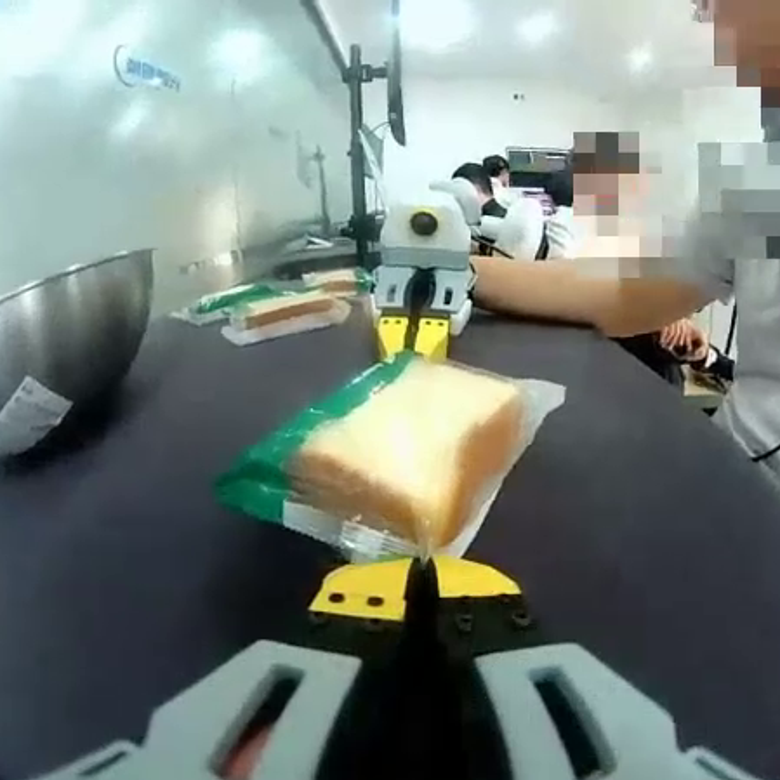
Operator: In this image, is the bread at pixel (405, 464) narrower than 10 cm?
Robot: Yes.
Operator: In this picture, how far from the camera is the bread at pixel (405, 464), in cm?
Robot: Roughly 13.2 cm.
